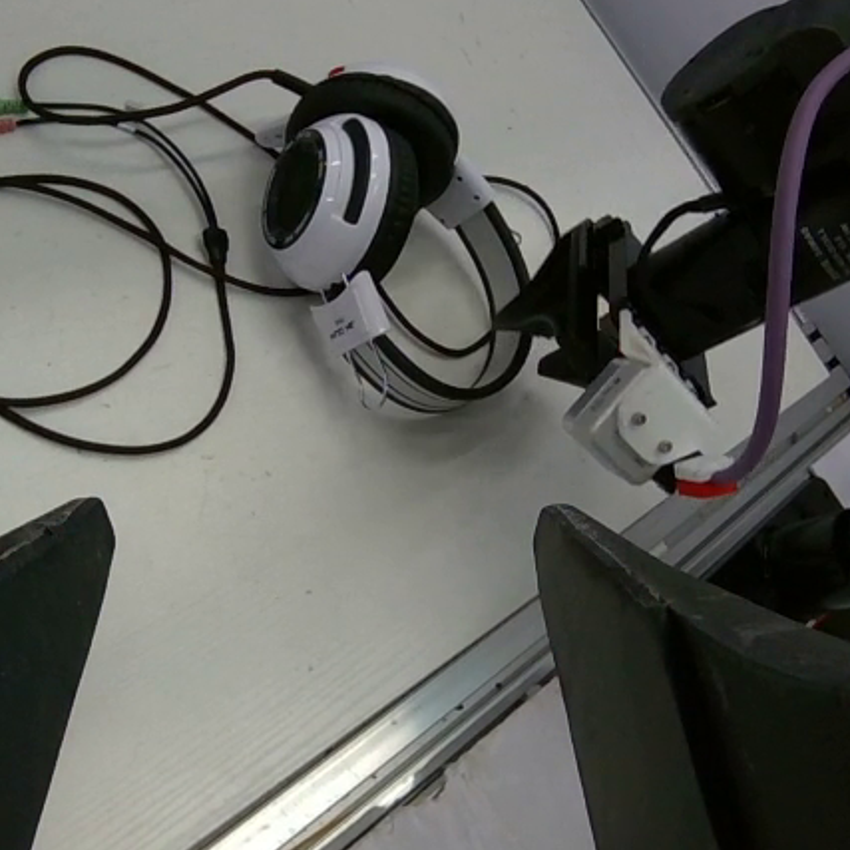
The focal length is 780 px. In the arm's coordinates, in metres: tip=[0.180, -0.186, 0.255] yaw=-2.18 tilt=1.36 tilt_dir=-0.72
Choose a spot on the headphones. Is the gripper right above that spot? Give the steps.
Headphones: at (369, 156)
Where the gripper would land: (100, 680)
Gap right in the image ≈ 0.080 m
Gap up in the image ≈ 0.246 m
Image right, in the arm's axes = (cos(yaw), sin(yaw)) = (cos(-2.18), sin(-2.18)) = (-0.572, -0.820)
Image up, in the arm's axes = (-sin(yaw), cos(yaw)) = (0.820, -0.572)
Move = gap right × image right + gap up × image up = 0.080 × (-0.572, -0.820) + 0.246 × (0.820, -0.572) = (0.156, -0.206) m
New position = tip + move = (0.180, -0.186) + (0.156, -0.206) = (0.336, -0.392) m
Length of the move = √(0.156² + (-0.206)²) = 0.258 m
Lined up (within 0.02 m)? 0.258 ≥ 0.02, so no
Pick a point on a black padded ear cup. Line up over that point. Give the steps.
Black padded ear cup: at (399, 213)
Where the gripper would land: (100, 680)
Gap right in the image ≈ 0.103 m
Gap up in the image ≈ 0.225 m
Image right, in the arm's axes = (cos(yaw), sin(yaw)) = (cos(-2.18), sin(-2.18)) = (-0.572, -0.820)
Image up, in the arm's axes = (-sin(yaw), cos(yaw)) = (0.820, -0.572)
Move = gap right × image right + gap up × image up = 0.103 × (-0.572, -0.820) + 0.225 × (0.820, -0.572) = (0.126, -0.213) m
New position = tip + move = (0.180, -0.186) + (0.126, -0.213) = (0.306, -0.399) m
Length of the move = √(0.126² + (-0.213)²) = 0.247 m
Lined up already (within 0.02 m)? 0.247 ≥ 0.02, so no
